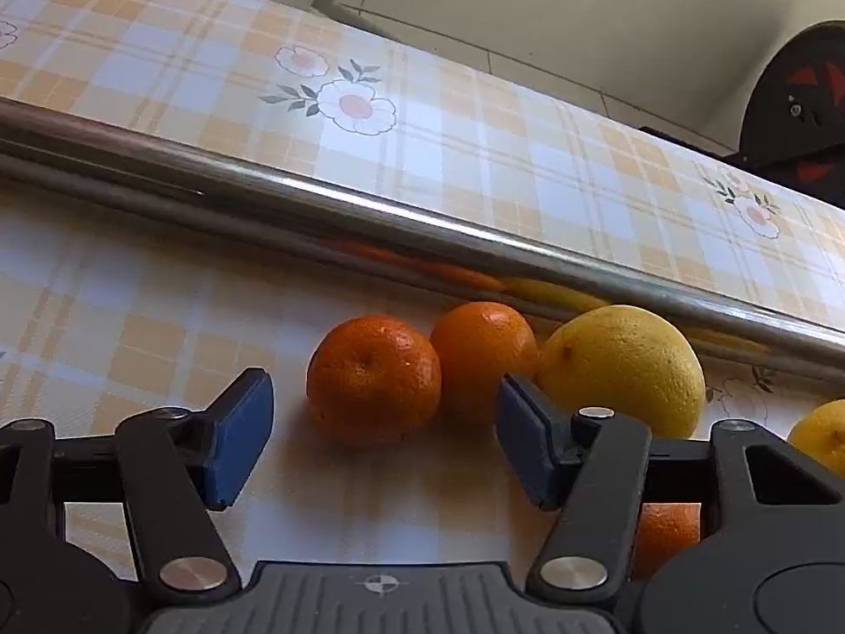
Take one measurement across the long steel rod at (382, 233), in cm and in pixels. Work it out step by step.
True span ≈ 2.5 cm
Edges: (372, 272), (391, 201)
Apparent span = √((391 − 372)² + (272 − 201)²) = 73 px
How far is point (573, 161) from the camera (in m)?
0.33
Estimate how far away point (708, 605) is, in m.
0.05
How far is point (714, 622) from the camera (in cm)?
4.8
